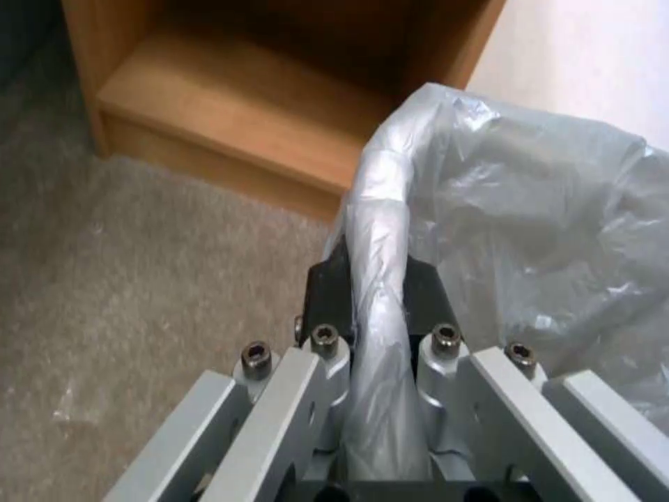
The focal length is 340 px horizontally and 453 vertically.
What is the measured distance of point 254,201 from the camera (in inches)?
17.71

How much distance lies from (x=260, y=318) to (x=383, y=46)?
0.433m

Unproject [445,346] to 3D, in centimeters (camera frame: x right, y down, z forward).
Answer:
(3.0, 2.0, 9.2)

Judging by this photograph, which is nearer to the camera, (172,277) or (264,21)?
(172,277)

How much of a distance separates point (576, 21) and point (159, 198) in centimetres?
70.5

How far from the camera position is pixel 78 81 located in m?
0.454

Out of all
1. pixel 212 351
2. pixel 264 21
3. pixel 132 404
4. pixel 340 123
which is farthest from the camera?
pixel 264 21

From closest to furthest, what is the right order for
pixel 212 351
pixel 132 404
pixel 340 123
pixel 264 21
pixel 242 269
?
pixel 132 404 → pixel 212 351 → pixel 242 269 → pixel 340 123 → pixel 264 21

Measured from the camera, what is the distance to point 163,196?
1.364 ft

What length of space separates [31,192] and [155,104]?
150 mm

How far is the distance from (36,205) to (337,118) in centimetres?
36.2

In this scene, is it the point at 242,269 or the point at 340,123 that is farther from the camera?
the point at 340,123

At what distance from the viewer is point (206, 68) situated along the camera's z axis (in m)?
0.450

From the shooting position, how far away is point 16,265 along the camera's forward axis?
334 mm

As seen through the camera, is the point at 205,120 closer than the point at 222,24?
Yes

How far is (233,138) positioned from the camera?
405mm

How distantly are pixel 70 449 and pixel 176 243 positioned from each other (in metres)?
0.177

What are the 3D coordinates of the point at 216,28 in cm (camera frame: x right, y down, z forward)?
(-17.4, -24.5, 50.0)

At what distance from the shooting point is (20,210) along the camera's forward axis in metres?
0.358

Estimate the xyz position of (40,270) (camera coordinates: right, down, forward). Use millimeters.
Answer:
(-295, 16, 338)

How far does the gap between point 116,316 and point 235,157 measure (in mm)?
180

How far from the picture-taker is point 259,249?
422mm

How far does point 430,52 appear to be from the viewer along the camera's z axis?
16.73 inches
